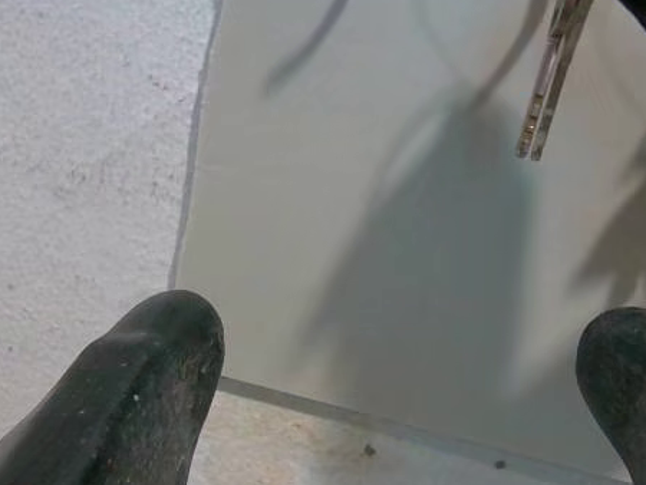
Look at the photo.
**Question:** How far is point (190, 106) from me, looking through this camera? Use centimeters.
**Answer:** approx. 22.1 centimeters

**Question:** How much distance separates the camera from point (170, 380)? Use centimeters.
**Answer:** approx. 7.6 centimeters

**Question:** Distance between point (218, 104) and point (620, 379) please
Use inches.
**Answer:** approx. 6.8 inches

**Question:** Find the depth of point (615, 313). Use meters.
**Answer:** approx. 0.093 meters

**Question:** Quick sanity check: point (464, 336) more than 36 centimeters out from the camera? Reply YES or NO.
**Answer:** NO

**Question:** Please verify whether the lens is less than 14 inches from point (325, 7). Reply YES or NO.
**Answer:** YES

